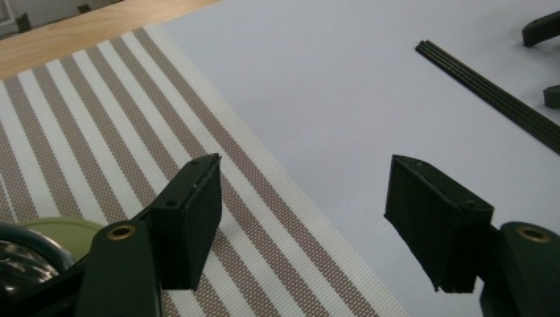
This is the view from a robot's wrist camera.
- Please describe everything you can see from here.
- My two dark gripper jaws are open above a pale surface, with a brown and white striped mat on the left. A shiny metal item and a rounded green one sit at the lower left, partly hidden by the gripper. Some thin dark sticks lie together at the upper right, near other black objects cut off by the edge, and a strip of wood shows at the top left.
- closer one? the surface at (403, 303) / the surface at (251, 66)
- The surface at (403, 303)
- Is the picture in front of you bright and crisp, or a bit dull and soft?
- A bit dull and soft
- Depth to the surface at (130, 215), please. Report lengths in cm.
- Around 18.7 centimeters
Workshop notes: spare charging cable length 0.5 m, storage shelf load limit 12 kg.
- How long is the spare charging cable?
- The spare charging cable is 0.5 m long.
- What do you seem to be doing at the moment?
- Reaching over a table, jaws open and empty
